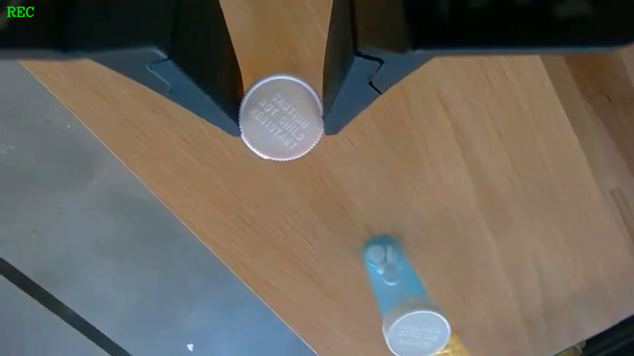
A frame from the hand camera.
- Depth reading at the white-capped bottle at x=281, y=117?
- 98 mm.
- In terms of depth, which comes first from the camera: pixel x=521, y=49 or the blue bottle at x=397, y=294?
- Pixel x=521, y=49.
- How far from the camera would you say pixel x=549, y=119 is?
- 162 mm.
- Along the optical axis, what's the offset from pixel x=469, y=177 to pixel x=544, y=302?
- 30 mm.
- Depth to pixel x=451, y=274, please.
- 191 mm.
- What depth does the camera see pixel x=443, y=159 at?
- 167 mm.
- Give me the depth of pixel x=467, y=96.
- 157 mm.
